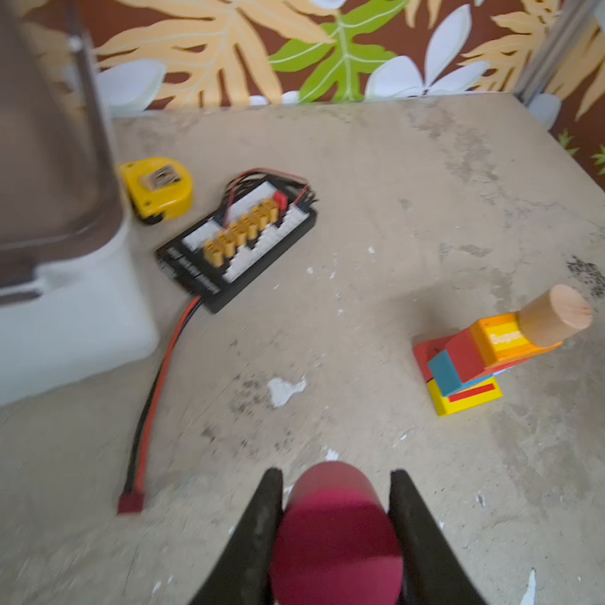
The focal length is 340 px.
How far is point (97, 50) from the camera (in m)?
0.347
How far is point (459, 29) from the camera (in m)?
0.494
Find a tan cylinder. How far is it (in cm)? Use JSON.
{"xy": [557, 316], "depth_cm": 20.2}
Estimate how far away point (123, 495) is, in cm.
20.6
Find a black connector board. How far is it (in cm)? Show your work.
Position in the image: (218, 284)
Edges: (214, 211), (264, 270)
Size in the image = √((264 − 214)² + (270 − 211)²) = 77 px
Real size ≈ 6.7 cm
Depth = focal length × real size ÷ size in the image = 340 × 6.7 ÷ 77 = 29.6 cm
